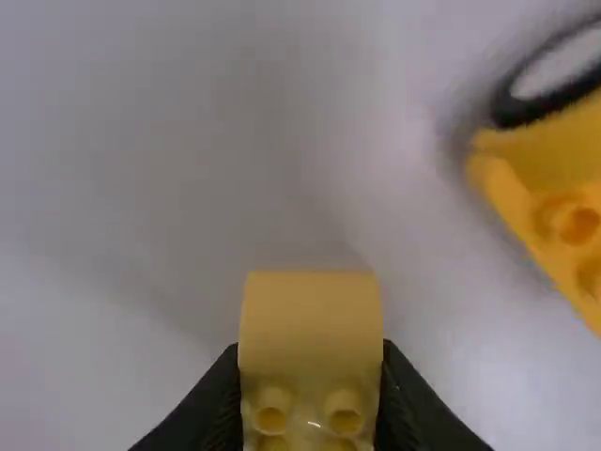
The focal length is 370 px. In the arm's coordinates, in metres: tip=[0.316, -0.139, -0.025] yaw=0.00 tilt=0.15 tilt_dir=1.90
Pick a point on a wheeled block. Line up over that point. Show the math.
Wheeled block: at (555, 202)
Going straight down, the gripper lands at: (310, 362)
Offset right in the picture ≈ 0.045 m
Offset up in the picture ≈ 0.046 m
Picture right, in the arm's axes = (cos(yaw), sin(yaw)) = (cos(0.00), sin(0.00)) = (1.000, 0.000)
Picture up, in the arm's axes = (-sin(yaw), cos(yaw)) = (0.000, 1.000)
Move = offset right × picture right + offset up × picture up = 0.045 × (1.000, 0.000) + 0.046 × (0.000, 1.000) = (0.045, 0.046) m
New position = tip + move = (0.316, -0.139) + (0.045, 0.046) = (0.361, -0.093) m
Distance to move = √(0.045² + 0.046²) = 0.064 m
Lined up already (within 0.02 m)? 0.064 ≥ 0.02, so no
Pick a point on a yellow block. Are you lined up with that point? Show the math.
Yellow block: at (311, 324)
Going straight down, the gripper lands at: (310, 362)
Offset right in the picture ≈ 0.001 m
Offset up in the picture ≈ 0.018 m
Picture right, in the arm's axes = (cos(yaw), sin(yaw)) = (cos(0.00), sin(0.00)) = (1.000, 0.000)
Picture up, in the arm's axes = (-sin(yaw), cos(yaw)) = (0.000, 1.000)
Move = offset right × picture right + offset up × picture up = 0.001 × (1.000, 0.000) + 0.018 × (0.000, 1.000) = (0.001, 0.018) m
New position = tip + move = (0.316, -0.139) + (0.001, 0.018) = (0.317, -0.121) m
Distance to move = √(0.001² + 0.018²) = 0.018 m
Lined up (within 0.02 m)? 0.018 < 0.02, so yes
